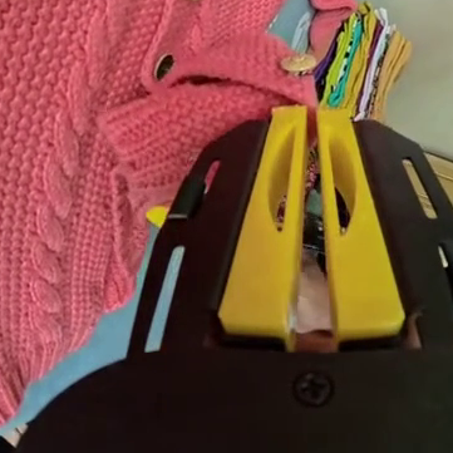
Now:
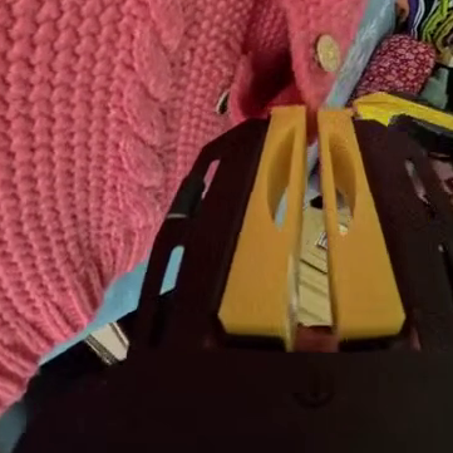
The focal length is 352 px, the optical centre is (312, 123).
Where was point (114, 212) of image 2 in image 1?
[27, 332]
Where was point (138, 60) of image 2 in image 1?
[40, 228]
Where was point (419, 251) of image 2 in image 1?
on the gripper
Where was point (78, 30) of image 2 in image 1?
[1, 215]
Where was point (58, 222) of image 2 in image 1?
out of view
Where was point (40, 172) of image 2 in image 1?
out of view
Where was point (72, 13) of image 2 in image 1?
out of view
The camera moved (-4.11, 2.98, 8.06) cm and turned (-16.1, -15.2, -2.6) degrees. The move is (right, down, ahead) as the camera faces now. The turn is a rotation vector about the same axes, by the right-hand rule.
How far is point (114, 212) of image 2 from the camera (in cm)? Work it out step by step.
In image 1: (27, 332)
Lens distortion: too large to triangulate
Depth ≈ 17.0 cm
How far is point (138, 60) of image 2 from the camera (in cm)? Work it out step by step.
In image 1: (40, 228)
Lens distortion: too large to triangulate
Depth ≈ 14.3 cm
